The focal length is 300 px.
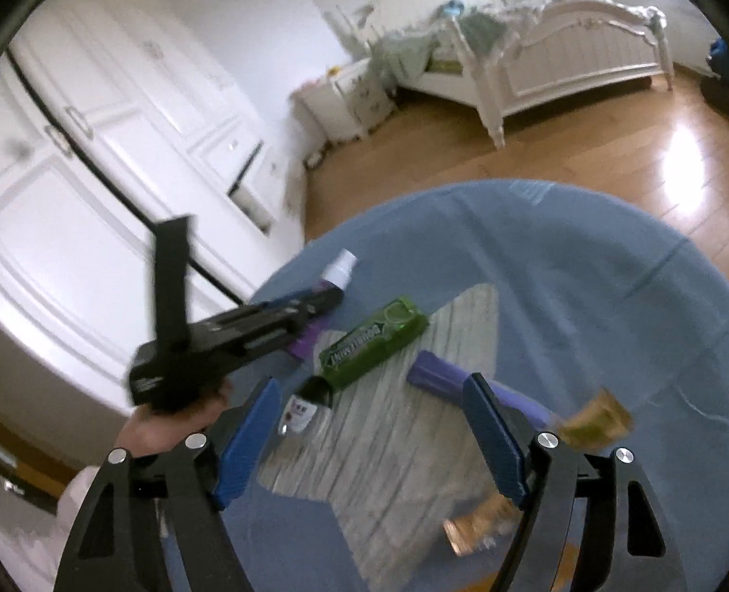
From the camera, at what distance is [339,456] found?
0.190 metres

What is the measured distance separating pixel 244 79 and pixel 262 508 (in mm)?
2639

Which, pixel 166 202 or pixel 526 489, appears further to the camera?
pixel 166 202

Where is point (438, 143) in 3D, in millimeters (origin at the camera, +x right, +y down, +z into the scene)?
(439, -909, 1571)

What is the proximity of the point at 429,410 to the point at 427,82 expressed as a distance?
2.127 meters

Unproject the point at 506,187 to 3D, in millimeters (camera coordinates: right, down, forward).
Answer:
(137, -107, 253)

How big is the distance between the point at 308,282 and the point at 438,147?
157.6 cm

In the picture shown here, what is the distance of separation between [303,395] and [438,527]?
5.30 inches

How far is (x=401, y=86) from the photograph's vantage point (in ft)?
7.161

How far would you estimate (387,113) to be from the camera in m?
2.279

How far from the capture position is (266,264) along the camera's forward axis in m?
1.028

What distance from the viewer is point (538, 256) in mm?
200

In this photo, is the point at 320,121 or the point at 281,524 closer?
the point at 281,524

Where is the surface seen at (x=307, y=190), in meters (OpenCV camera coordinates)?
(-0.435, -0.807, 2.148)

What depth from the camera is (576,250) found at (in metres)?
0.182

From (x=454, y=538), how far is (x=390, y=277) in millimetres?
212

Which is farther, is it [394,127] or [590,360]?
[394,127]

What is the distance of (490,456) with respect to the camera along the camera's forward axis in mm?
83

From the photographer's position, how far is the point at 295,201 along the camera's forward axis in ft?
5.589

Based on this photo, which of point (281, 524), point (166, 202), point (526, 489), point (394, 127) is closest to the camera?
point (526, 489)

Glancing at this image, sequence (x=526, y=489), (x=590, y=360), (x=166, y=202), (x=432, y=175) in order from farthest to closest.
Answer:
1. (x=432, y=175)
2. (x=166, y=202)
3. (x=590, y=360)
4. (x=526, y=489)

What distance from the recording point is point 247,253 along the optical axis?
93.1 cm

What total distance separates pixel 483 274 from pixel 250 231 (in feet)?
3.256
